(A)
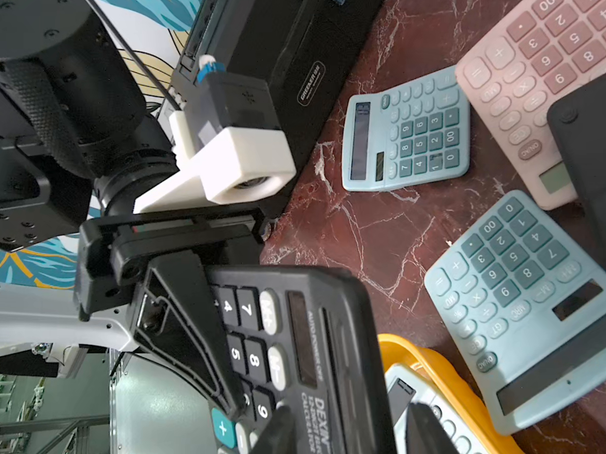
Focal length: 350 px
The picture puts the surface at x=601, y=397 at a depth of 8.5in.
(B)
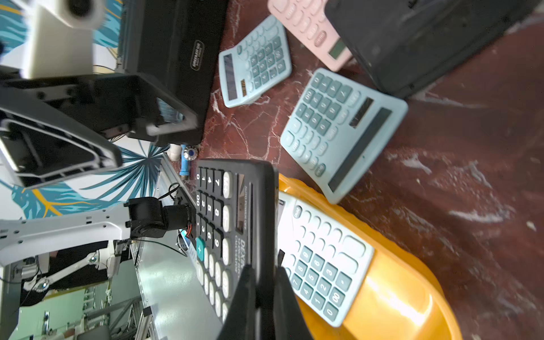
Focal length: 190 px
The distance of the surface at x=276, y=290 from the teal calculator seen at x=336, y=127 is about 7.9in.
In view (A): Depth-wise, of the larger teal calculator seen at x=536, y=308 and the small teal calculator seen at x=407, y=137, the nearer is the larger teal calculator.
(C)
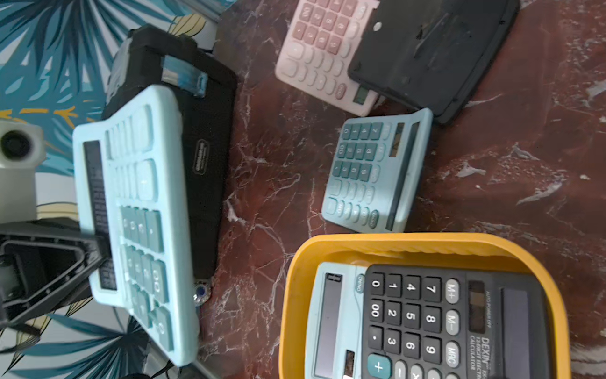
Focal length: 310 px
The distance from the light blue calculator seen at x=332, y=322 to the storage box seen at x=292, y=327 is 1.7in.
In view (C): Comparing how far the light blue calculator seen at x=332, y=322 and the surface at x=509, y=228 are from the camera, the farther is the light blue calculator seen at x=332, y=322.
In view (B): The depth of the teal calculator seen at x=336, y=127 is 9.2in.
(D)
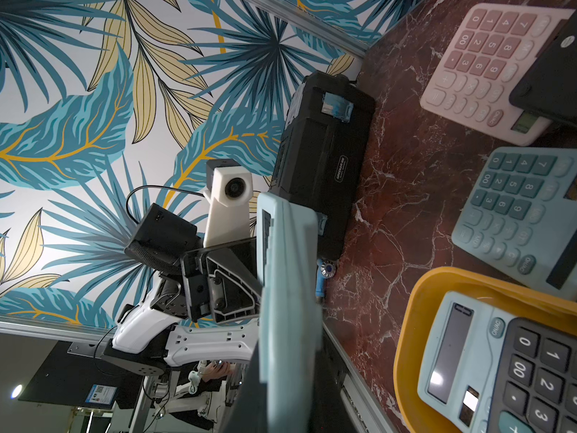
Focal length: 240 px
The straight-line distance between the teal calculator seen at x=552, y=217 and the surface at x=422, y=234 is 6.6in.
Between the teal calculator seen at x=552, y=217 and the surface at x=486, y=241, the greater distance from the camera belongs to the surface at x=486, y=241.
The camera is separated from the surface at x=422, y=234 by 14.8in.
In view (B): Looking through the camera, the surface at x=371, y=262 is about 8.6in away.
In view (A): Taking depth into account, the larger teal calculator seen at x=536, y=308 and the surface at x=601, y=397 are 2.6in apart.
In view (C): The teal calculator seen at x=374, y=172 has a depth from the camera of 12.9in.
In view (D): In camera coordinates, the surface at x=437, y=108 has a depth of 12.9in.
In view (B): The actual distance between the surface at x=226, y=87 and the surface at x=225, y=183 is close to 12.1in.
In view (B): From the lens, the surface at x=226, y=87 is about 15.0in away.
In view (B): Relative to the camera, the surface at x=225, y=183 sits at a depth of 4.9in.
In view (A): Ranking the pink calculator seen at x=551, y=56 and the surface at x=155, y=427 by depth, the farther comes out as the surface at x=155, y=427.
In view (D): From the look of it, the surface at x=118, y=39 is 25.1in from the camera.
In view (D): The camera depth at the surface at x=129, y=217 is 28.0in.
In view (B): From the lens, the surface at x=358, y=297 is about 8.9in away.
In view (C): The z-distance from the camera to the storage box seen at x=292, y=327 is 12.8in.
